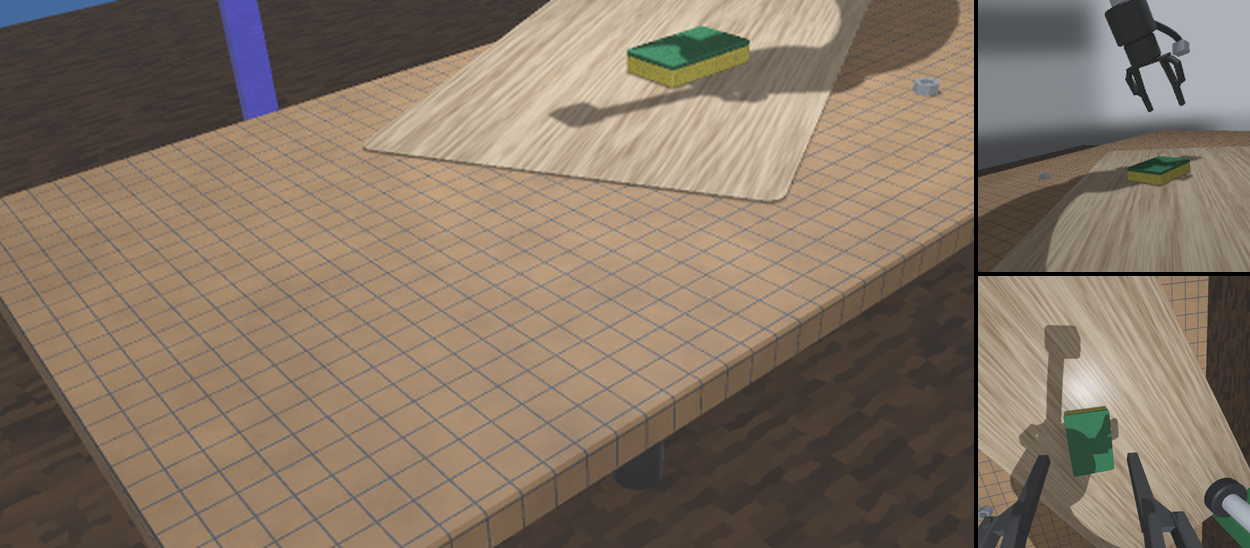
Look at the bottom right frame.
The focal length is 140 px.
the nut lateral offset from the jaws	left 0.188 m
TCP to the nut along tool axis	0.023 m
